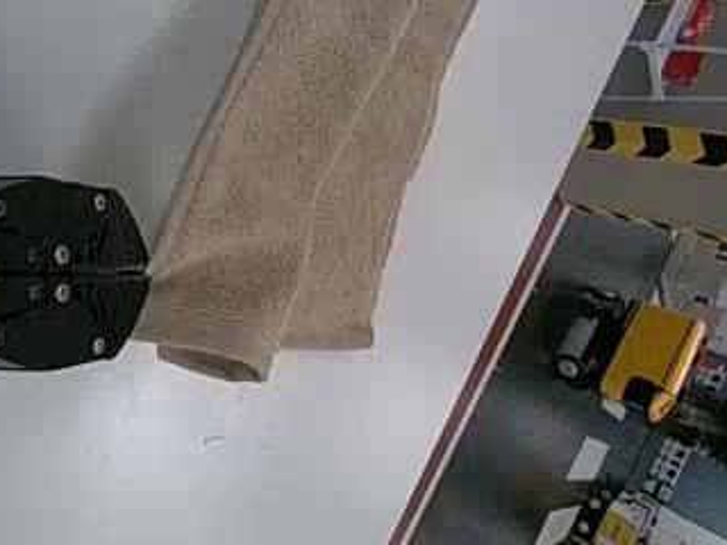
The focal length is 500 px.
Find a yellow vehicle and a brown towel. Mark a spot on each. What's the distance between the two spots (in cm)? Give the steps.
Yellow vehicle: pixel (632, 346), depth ~ 338.5 cm
Brown towel: pixel (385, 42), depth ~ 30.1 cm
Offset across the image ~ 226.0 cm
Depth offset = 338.5 - 30.1 = 308.4 cm
Distance = sqrt(offset across the image**2 + depth offset**2) = sqrt(226.0**2 + 308.4**2) = 382.3 cm
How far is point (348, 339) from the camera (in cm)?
37.3
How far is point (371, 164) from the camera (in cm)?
33.8
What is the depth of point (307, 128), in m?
0.286
